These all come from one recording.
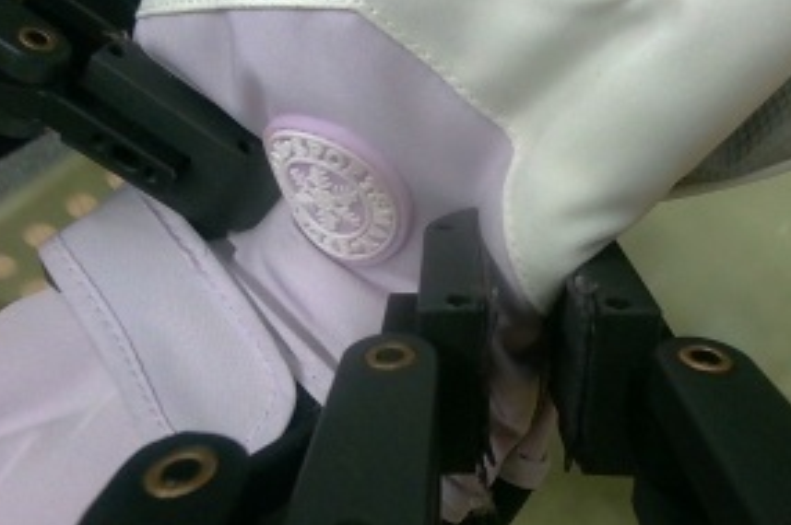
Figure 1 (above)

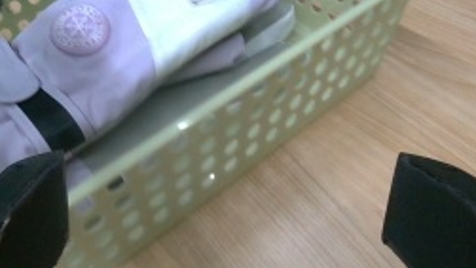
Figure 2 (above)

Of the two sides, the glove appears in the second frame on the left.
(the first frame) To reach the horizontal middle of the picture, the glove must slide left.
